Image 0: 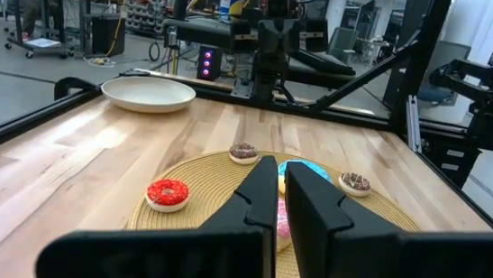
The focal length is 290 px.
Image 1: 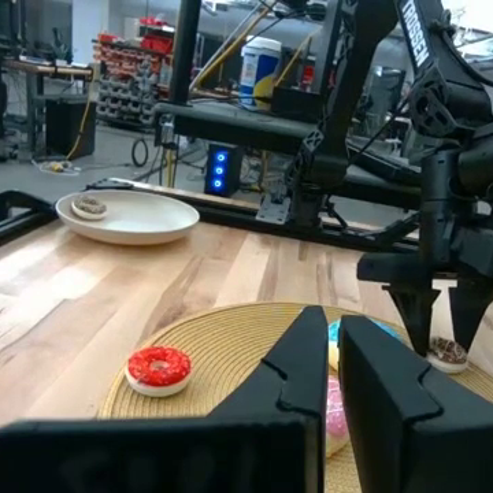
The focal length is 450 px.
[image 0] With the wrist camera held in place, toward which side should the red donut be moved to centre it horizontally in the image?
right

